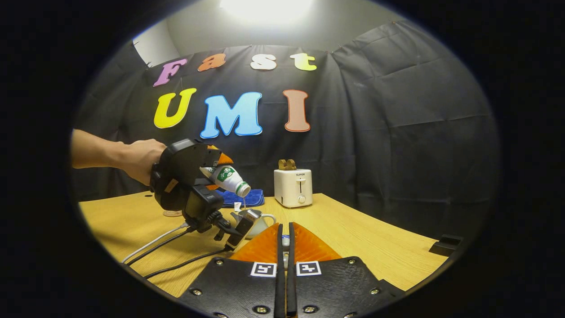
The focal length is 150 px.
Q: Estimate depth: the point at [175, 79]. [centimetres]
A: ~73.0 cm
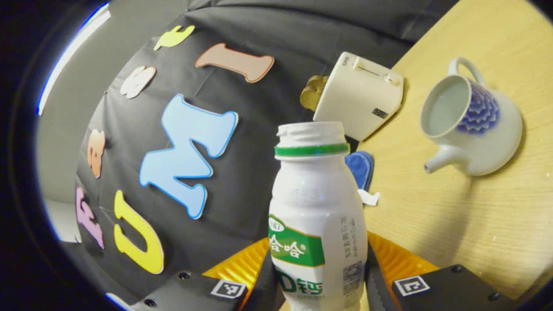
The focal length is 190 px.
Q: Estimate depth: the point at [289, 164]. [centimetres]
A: ~9.6 cm
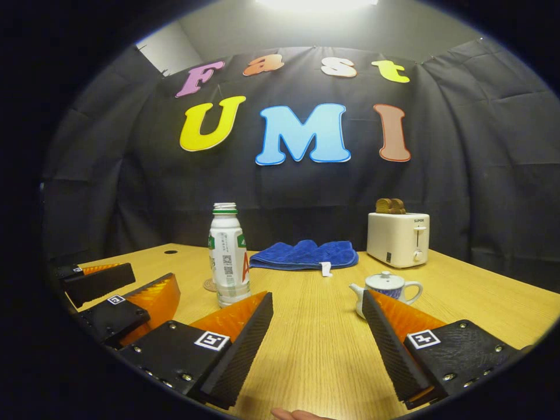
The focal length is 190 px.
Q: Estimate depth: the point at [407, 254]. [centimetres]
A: ~39.3 cm
